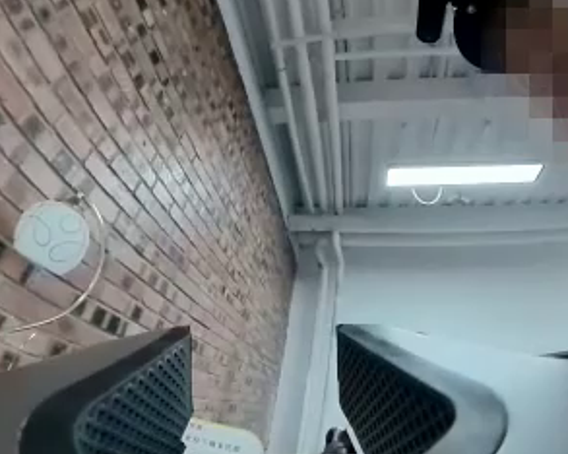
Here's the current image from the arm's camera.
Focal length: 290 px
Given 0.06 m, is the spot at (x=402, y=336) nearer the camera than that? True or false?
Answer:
false
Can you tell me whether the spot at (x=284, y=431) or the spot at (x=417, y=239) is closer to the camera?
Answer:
the spot at (x=284, y=431)
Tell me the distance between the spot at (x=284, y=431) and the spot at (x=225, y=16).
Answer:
around 3.28 m
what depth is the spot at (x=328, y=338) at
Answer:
around 2.83 m
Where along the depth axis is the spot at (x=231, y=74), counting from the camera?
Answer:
around 1.39 m
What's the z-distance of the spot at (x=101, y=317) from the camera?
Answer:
around 0.69 m
